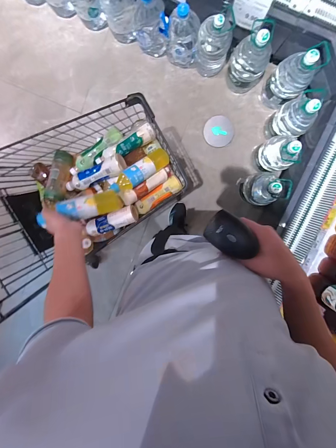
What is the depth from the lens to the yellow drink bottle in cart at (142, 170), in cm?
75.5
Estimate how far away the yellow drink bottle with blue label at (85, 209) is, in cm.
66.3
